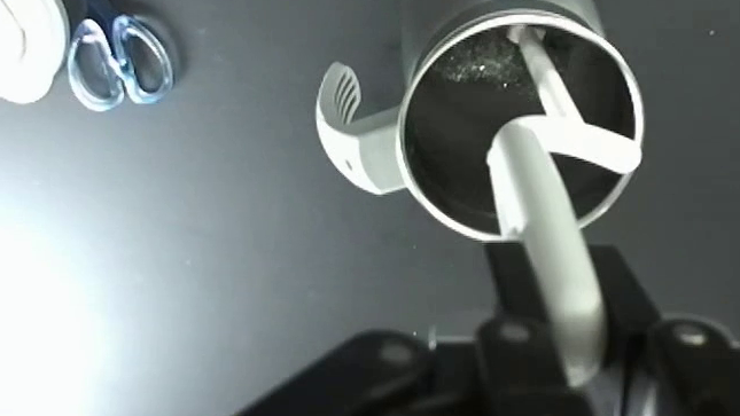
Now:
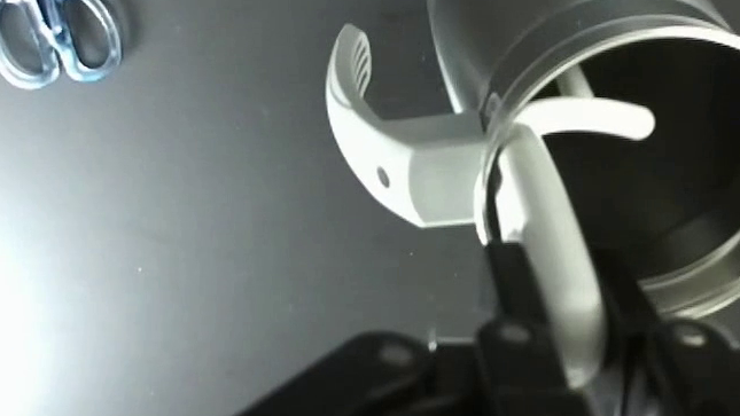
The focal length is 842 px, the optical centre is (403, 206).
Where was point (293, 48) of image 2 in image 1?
[311, 73]
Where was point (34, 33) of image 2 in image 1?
[104, 66]
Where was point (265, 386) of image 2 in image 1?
[295, 365]
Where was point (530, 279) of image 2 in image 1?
on the gripper
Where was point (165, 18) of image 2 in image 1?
[208, 51]
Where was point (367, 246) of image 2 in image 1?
[378, 240]
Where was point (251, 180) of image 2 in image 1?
[280, 184]
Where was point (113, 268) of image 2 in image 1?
[166, 261]
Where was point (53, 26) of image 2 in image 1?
[119, 60]
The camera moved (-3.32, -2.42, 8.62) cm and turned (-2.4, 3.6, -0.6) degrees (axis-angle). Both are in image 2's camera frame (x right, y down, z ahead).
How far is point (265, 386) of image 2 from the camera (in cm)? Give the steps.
Match in image 1: (295, 365)
Lens distortion: small
Without the rotation = (295, 365) rotated by (2.4, -3.6, 0.6) degrees = (240, 329)
Disparity in y = 329 - 386 = -57 px
Pixels from centre = 329 - 206 = 123 px
Depth = (focal length * move down - pixels from centre * move ahead) / disparity = (842 * (-2.42) - 123 * 8.62) / (-57) = (-2037.64 - 1060.26) / (-57) = -3097.9 / (-57) = 54.3 cm
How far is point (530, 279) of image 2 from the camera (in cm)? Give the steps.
Match in image 1: it moves with the camera, so can't triangulate
Depth by eye ~ 15.2 cm
